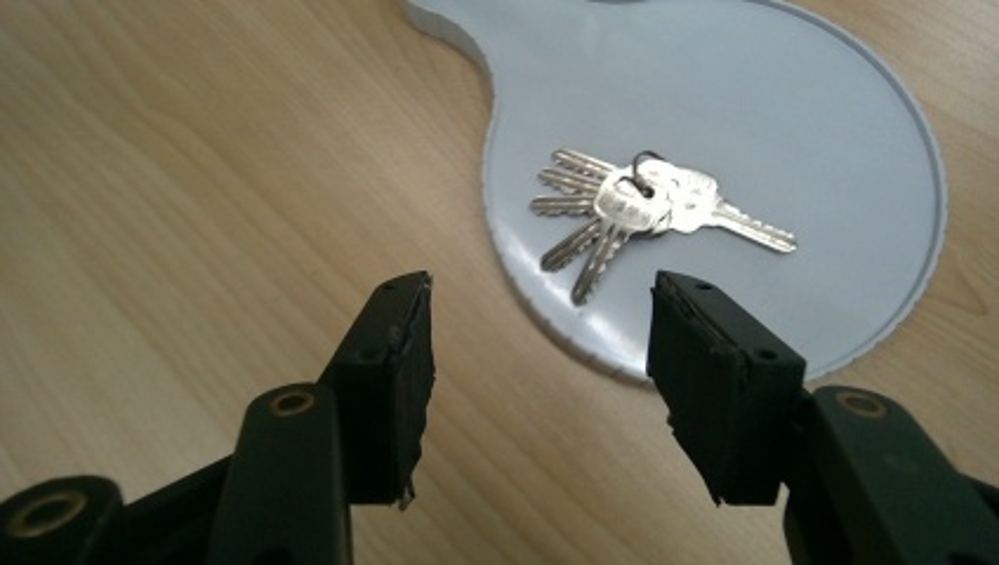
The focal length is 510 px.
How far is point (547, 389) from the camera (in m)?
0.190
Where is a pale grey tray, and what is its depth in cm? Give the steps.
Position in the image: (733, 85)
Opposite edges: (484, 189), (945, 189)
Size in pixels = 945 − 484 = 461 px
True size ≈ 16.8 cm
Depth = focal length × true size ÷ size in pixels = 510 × 16.8 ÷ 461 = 18.6 cm
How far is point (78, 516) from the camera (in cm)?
5.2
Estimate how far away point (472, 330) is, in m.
0.198
